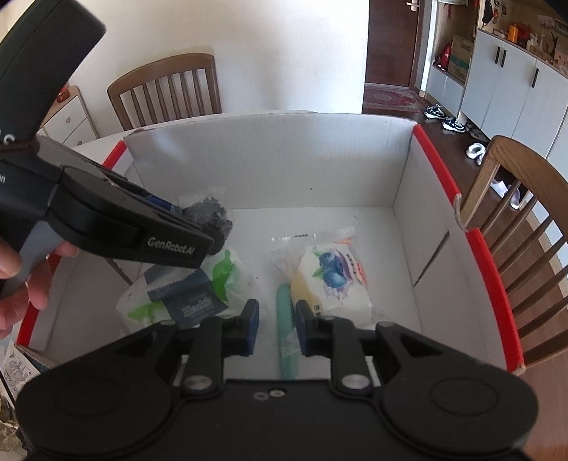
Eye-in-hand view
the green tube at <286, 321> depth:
19.7 centimetres
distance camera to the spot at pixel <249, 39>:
82.9 centimetres
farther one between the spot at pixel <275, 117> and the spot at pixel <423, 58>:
The spot at pixel <423, 58>
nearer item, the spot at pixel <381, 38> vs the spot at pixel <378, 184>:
The spot at pixel <378, 184>
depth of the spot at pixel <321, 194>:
27.0 centimetres
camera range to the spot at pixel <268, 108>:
107.0 centimetres
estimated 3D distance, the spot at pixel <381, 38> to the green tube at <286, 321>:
284.6 centimetres
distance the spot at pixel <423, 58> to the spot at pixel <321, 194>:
279.4 centimetres
